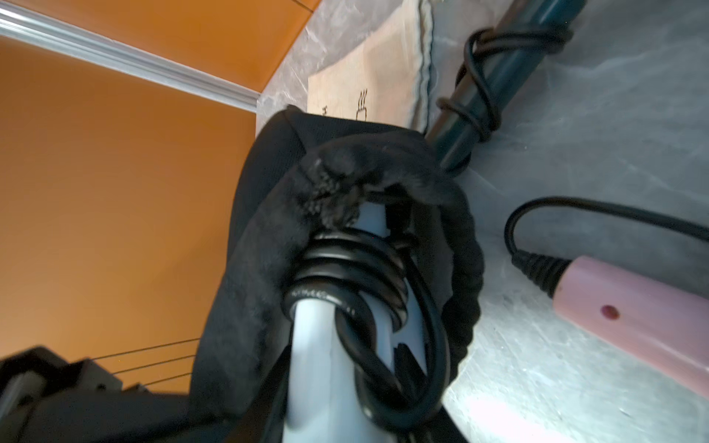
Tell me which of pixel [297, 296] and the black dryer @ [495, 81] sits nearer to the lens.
It's pixel [297, 296].

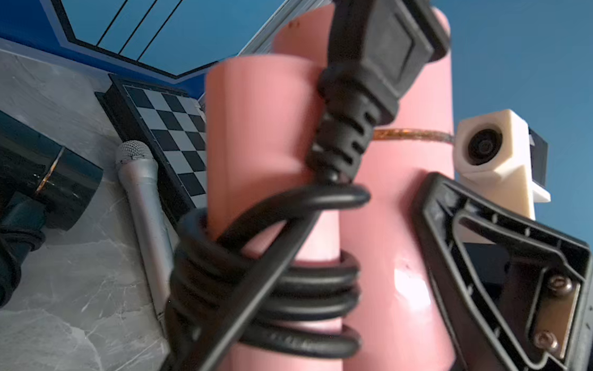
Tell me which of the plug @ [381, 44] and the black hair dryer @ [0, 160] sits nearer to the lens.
It's the plug.

